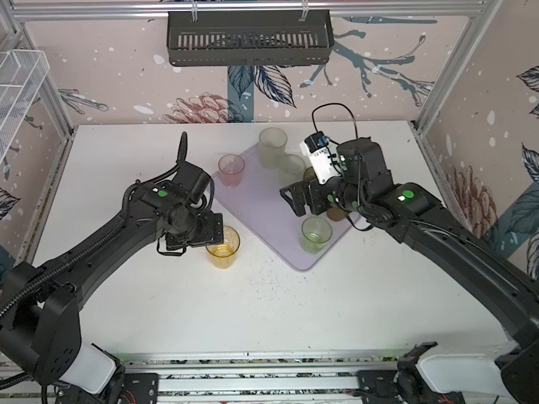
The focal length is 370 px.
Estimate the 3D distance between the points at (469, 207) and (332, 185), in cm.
61.1
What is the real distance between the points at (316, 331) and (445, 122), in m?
0.780
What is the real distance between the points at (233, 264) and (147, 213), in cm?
42.3
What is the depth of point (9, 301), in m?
0.439
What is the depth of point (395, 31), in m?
1.024
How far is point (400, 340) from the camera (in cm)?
81.3
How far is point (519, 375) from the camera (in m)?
0.432
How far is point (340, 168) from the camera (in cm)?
61.9
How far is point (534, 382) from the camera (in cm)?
41.7
